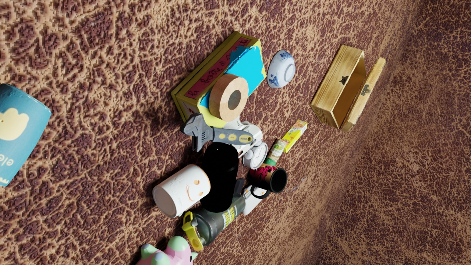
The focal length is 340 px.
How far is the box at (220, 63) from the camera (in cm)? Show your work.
Edges: (182, 119), (261, 44)
Physical span across the view ≈ 23.7 cm
Apparent span = √((261 - 182)² + (119 - 44)²) = 109 px
Depth = focal length · physical span / apparent span = 340 · 23.7 / 109 = 73.9 cm
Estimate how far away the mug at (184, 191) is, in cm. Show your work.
Edges: (158, 207), (206, 174)
Physical span across the view ≈ 13.2 cm
Apparent span = √((206 - 158)² + (207 - 174)²) = 58 px
Depth = focal length · physical span / apparent span = 340 · 13.2 / 58 = 77.4 cm
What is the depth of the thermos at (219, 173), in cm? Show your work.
Edges: (223, 143), (211, 212)
Physical span across the view ≈ 17.0 cm
Apparent span = √((223 - 211)² + (212 - 143)²) = 70 px
Depth = focal length · physical span / apparent span = 340 · 17.0 / 70 = 82.6 cm
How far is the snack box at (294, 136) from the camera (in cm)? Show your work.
Edges: (306, 122), (283, 151)
Physical span across the view ≈ 13.7 cm
Apparent span = √((306 - 283)² + (151 - 122)²) = 37 px
Depth = focal length · physical span / apparent span = 340 · 13.7 / 37 = 125.9 cm
